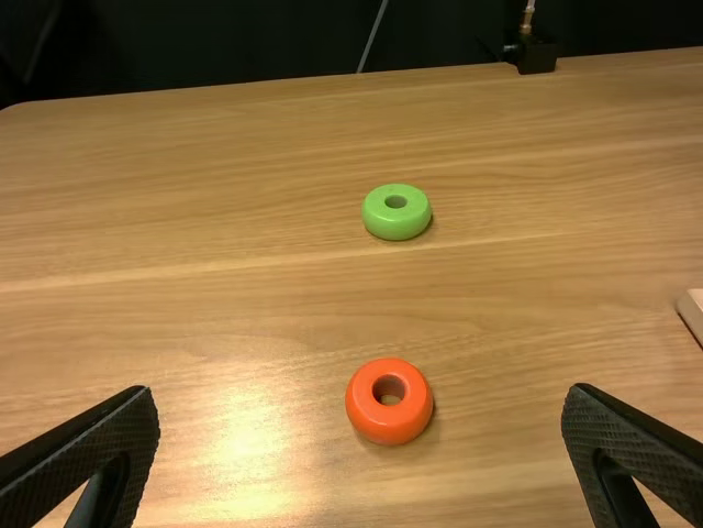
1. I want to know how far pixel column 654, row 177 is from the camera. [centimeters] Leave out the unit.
36.5
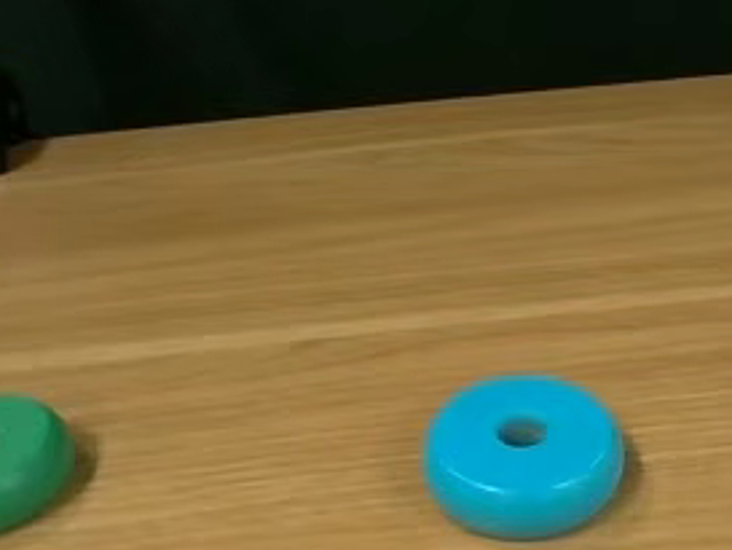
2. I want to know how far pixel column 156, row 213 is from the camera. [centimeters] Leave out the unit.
52.9
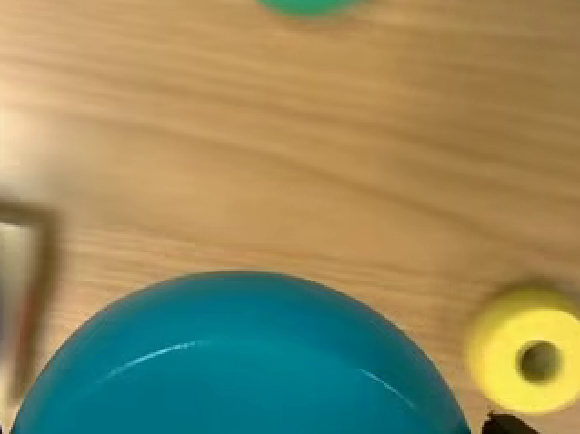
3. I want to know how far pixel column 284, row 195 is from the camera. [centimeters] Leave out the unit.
27.6
